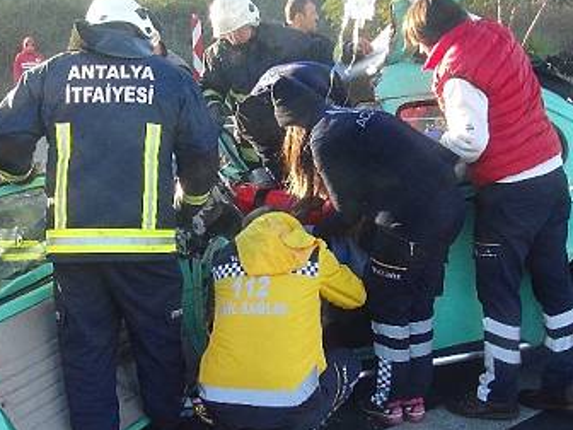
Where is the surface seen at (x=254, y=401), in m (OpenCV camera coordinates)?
(-0.12, 0.69, 3.13)

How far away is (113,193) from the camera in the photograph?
306 cm

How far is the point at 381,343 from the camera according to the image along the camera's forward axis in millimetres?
3622

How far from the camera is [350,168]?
3.33 m

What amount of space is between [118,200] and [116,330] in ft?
1.79

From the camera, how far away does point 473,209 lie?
3.65 m

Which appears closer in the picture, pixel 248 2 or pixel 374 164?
pixel 374 164

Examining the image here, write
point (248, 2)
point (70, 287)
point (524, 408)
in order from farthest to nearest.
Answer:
1. point (248, 2)
2. point (524, 408)
3. point (70, 287)

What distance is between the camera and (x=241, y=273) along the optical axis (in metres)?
3.18

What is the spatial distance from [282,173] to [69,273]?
45.8 inches

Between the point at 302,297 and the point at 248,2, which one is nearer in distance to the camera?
the point at 302,297

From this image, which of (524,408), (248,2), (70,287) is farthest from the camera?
(248,2)

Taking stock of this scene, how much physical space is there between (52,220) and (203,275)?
714 mm

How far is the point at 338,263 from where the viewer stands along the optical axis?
345 centimetres

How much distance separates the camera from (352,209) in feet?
11.3

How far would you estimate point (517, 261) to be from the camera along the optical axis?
3525 millimetres

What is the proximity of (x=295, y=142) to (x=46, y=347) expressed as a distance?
1.28m

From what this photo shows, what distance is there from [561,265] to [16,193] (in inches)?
88.9

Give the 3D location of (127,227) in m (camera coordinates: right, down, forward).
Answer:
(-0.58, 0.05, 3.07)

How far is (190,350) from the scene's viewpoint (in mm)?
3642

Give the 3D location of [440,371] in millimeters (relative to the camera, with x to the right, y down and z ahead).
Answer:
(763, 772, 4182)

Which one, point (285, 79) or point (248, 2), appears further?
point (248, 2)

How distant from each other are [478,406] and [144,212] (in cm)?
172
